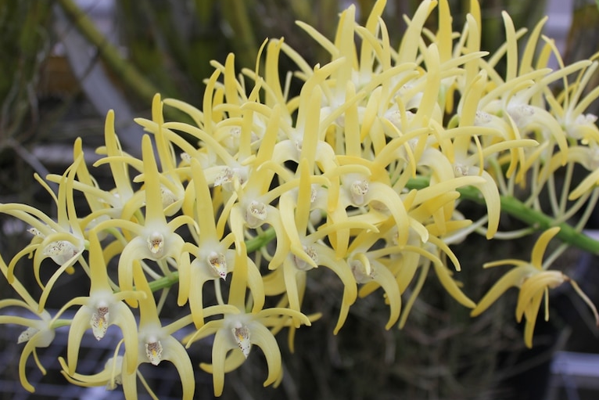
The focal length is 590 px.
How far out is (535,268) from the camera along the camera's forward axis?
27 centimetres

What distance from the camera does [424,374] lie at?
21.5 inches

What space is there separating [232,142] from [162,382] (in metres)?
0.57

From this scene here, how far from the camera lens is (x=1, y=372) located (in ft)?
1.96

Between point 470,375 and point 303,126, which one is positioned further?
point 470,375

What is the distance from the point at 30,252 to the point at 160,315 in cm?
44

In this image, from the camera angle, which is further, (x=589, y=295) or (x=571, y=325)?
(x=589, y=295)

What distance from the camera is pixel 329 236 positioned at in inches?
8.0

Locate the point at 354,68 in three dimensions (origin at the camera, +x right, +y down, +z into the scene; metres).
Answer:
(0.02, -0.06, 0.26)

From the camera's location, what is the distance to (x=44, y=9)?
0.41 meters

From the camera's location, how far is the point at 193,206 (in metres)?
0.22

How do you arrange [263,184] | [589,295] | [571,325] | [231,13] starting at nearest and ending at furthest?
[263,184] < [231,13] < [571,325] < [589,295]

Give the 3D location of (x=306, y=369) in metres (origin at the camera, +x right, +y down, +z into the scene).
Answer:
(0.01, 0.17, 0.58)

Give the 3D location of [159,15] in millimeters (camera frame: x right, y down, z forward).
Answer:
(-130, -173, 550)

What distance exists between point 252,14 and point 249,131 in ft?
1.26

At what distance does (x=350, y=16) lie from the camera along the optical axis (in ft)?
0.74

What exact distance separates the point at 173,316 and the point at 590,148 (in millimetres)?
441

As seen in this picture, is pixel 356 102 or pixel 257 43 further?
pixel 257 43

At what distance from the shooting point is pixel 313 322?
53cm

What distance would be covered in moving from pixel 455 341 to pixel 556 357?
0.48ft

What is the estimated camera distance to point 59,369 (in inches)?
30.8

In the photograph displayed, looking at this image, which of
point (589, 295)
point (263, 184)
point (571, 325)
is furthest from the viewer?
point (589, 295)

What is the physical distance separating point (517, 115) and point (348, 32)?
0.26 ft
